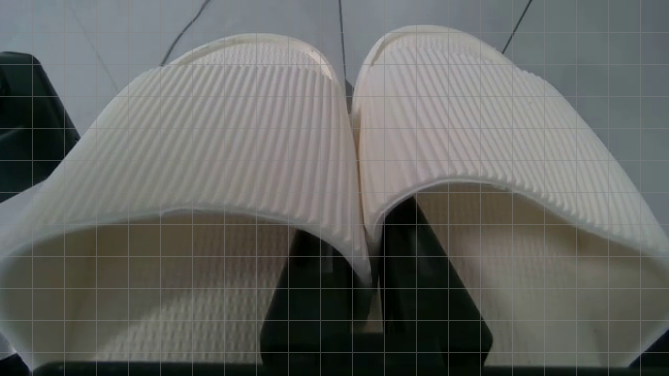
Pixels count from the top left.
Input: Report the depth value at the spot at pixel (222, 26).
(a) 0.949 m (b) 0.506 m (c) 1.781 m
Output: a
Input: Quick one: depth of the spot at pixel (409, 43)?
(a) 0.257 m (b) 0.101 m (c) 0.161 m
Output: c
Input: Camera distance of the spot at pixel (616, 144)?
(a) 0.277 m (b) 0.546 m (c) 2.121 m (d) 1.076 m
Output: a
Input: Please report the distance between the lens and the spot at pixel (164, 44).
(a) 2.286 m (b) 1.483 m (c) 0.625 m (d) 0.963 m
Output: d
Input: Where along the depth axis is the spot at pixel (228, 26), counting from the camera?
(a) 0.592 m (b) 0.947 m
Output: b
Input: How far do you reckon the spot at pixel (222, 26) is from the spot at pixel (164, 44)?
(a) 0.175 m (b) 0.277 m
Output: a
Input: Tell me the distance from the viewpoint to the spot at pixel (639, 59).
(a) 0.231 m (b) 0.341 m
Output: a
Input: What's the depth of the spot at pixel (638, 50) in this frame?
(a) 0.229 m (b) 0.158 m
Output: a
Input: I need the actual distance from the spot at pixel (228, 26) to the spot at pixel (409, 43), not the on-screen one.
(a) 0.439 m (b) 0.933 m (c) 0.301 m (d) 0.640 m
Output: b
